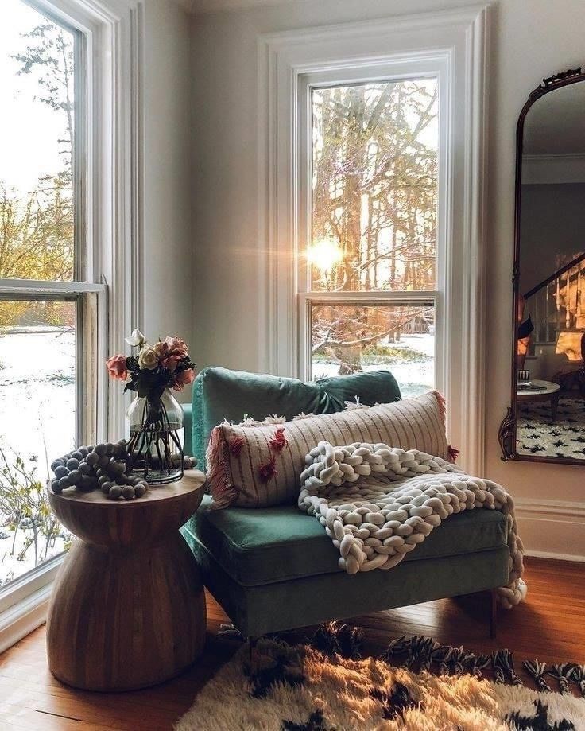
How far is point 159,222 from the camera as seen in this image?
9.50 feet

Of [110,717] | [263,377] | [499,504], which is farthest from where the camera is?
[263,377]

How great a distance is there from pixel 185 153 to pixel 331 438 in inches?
67.2

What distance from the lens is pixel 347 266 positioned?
3.08 m

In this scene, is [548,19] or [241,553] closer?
[241,553]

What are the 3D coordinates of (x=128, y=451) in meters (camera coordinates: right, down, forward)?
(-0.51, 0.27, 2.02)

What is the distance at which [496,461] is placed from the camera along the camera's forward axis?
9.52ft

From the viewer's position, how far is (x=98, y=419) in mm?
2613

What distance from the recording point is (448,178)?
9.41ft

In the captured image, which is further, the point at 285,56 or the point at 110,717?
the point at 285,56

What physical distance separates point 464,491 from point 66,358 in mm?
1512

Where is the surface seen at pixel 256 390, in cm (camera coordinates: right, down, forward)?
(-13, 9, 240)

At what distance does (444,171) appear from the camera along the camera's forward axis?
2902mm

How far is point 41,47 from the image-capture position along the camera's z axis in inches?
90.5

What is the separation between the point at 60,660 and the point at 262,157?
2.25 m

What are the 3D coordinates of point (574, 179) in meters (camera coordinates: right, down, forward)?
(1.18, -0.78, 2.72)

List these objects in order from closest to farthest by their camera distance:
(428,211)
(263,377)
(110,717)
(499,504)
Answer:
(110,717), (499,504), (263,377), (428,211)

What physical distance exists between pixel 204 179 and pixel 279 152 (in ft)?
1.30

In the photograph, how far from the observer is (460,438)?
2.91 meters

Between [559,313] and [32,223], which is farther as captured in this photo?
[559,313]

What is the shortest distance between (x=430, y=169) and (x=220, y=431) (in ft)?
5.42

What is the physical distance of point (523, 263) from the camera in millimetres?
2787

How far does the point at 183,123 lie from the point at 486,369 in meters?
1.83
